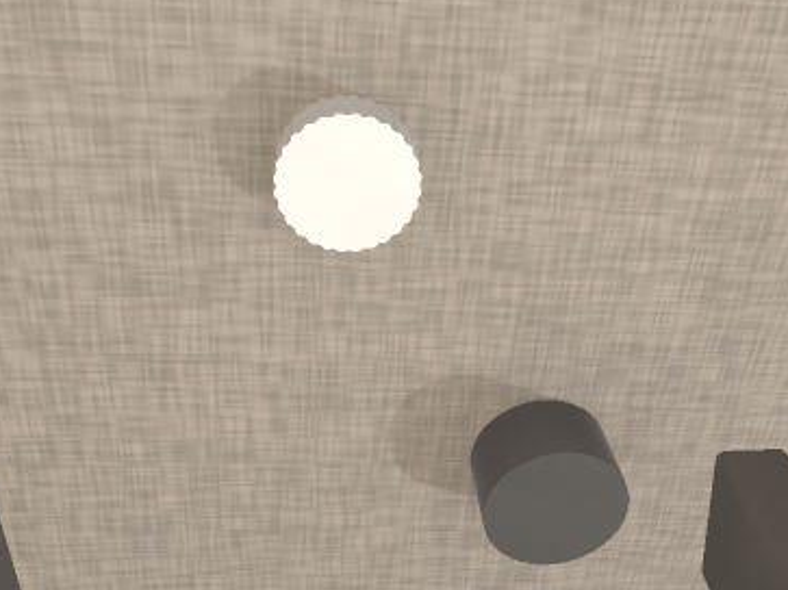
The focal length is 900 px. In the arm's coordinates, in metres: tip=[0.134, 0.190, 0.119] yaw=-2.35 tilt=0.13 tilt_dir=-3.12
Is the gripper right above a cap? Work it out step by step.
Cap: pixel (346, 174)
Spot straight below the gripper: (336, 149)
Error right in the picture ≈ 0.002 m
Error up in the picture ≈ -0.006 m
Picture right, in the arm's axes = (cos(yaw), sin(yaw)) = (cos(-2.35), sin(-2.35)) = (-0.703, -0.711)
Picture up, in the arm's axes = (-sin(yaw), cos(yaw)) = (0.711, -0.703)
Move = error right × picture right + error up × picture up = 0.002 × (-0.703, -0.711) + (-0.006) × (0.711, -0.703) = (-0.006, 0.003) m
Goal = tip + move = (0.134, 0.190) + (-0.006, 0.003) = (0.128, 0.193) m
Length of the move = √((-0.006)² + 0.003²) = 0.007 m
Lined up (within 0.02 m)? 0.007 < 0.02, so yes
